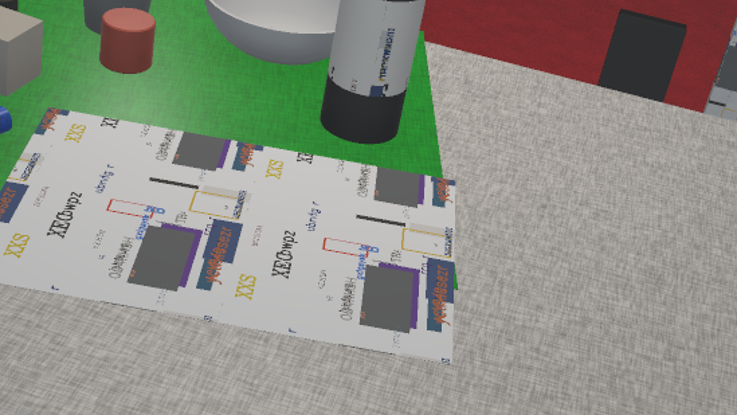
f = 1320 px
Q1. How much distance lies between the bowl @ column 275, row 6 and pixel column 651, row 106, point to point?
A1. 32.7cm or so.

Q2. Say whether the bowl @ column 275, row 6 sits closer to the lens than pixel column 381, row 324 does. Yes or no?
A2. No.

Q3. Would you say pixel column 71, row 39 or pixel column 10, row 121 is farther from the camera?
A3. Pixel column 71, row 39 is more distant.

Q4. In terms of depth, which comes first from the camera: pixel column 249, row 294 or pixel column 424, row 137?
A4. It's pixel column 249, row 294.

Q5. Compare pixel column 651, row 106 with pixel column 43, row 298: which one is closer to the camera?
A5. Pixel column 43, row 298.

